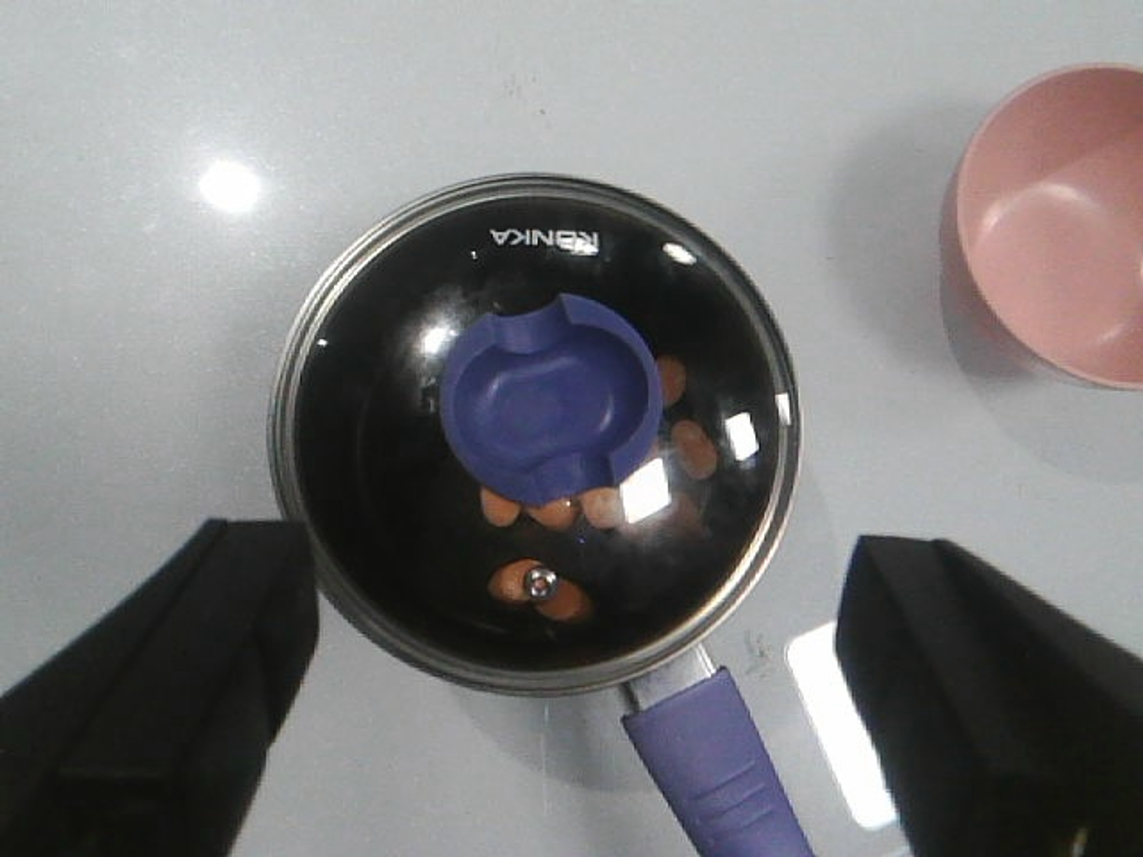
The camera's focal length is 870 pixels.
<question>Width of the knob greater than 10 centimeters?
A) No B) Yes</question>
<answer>A</answer>
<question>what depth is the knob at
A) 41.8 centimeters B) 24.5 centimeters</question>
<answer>B</answer>
